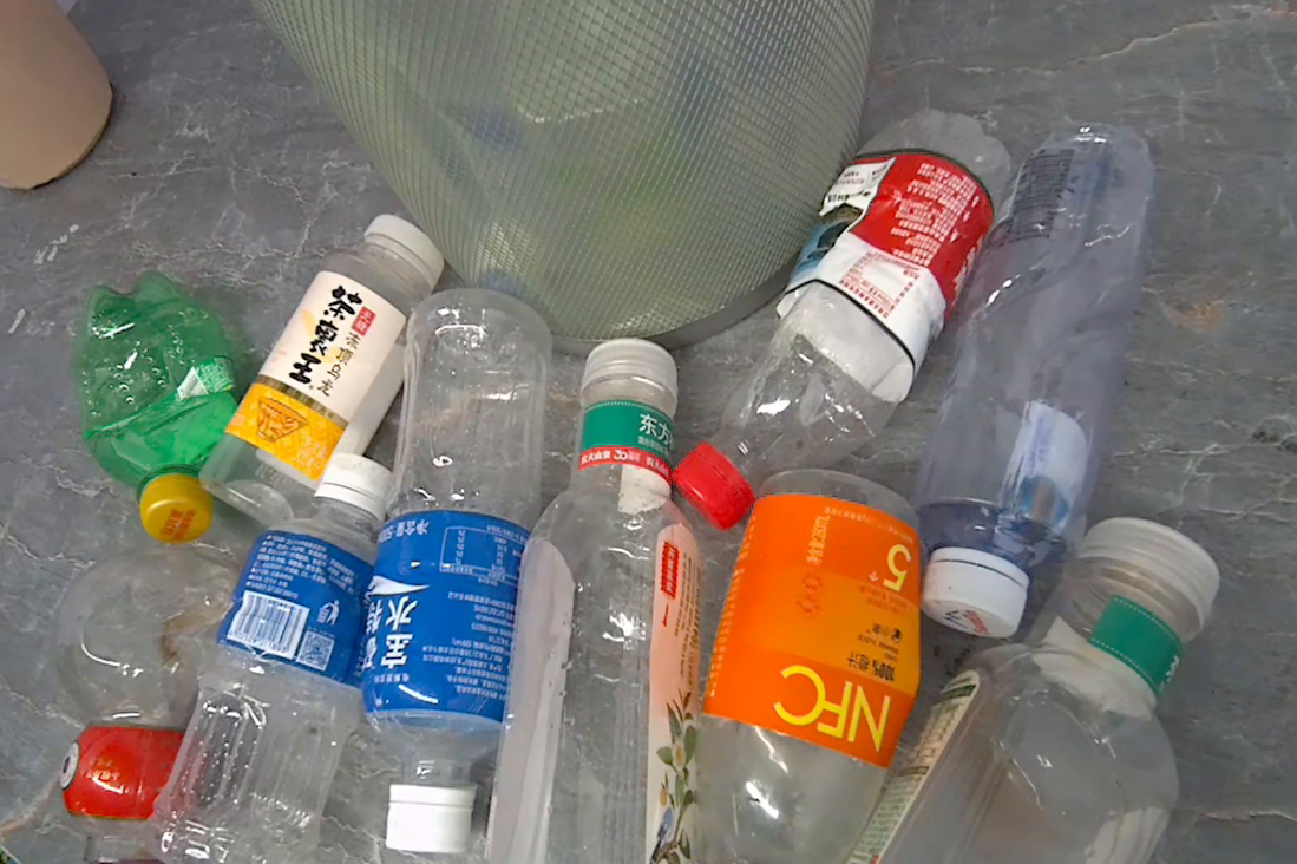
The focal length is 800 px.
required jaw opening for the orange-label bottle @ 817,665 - 6 centimeters.
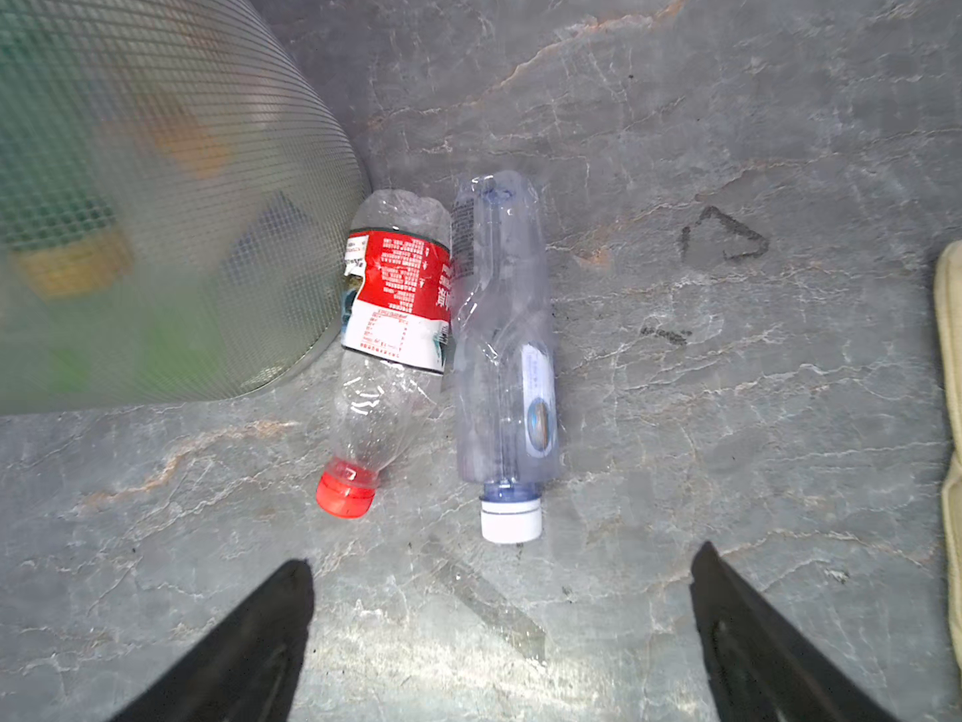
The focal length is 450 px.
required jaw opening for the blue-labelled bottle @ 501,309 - 5 centimeters.
